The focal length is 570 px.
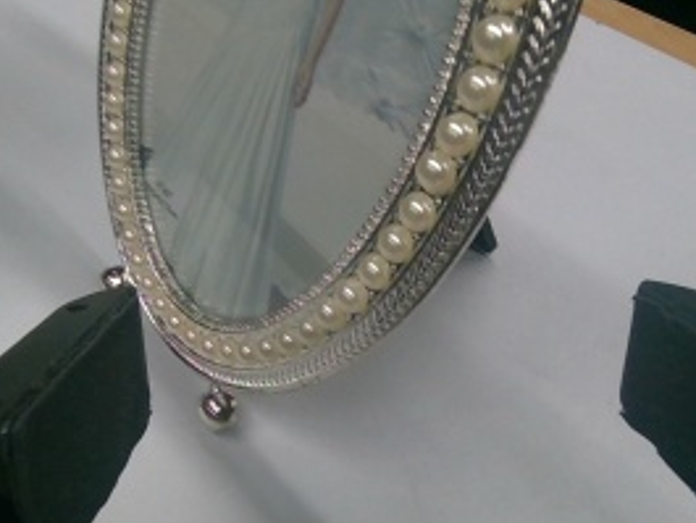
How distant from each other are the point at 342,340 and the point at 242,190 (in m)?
0.046

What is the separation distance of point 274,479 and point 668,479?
11.6cm

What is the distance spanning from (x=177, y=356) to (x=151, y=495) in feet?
0.126

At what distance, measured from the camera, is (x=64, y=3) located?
30.5 centimetres

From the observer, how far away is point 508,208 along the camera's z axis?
9.45 inches

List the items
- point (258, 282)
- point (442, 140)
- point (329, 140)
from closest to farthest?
1. point (442, 140)
2. point (329, 140)
3. point (258, 282)

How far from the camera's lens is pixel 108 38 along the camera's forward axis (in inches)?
6.31

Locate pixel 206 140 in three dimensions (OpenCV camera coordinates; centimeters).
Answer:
(-3.7, -3.1, 14.7)

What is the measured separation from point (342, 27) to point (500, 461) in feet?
0.410

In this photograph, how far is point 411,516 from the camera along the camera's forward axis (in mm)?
152

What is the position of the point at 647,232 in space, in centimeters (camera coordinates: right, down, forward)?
(12.5, -1.2, 24.1)

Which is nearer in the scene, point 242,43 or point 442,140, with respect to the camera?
point 442,140

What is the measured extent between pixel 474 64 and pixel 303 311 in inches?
2.46

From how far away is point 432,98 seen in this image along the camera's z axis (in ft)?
0.325

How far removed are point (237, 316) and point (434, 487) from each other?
0.237 feet

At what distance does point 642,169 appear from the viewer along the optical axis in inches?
10.61

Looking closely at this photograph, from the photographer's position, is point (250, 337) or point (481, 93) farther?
point (250, 337)

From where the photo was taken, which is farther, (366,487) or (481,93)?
(366,487)

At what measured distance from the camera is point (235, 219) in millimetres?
143

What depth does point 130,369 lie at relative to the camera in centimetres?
8.4

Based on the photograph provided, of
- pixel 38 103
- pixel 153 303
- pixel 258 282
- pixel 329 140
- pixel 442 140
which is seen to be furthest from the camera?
pixel 38 103

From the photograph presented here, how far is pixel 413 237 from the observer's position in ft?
0.347

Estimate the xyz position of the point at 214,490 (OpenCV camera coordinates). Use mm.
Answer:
(-36, 61, 150)
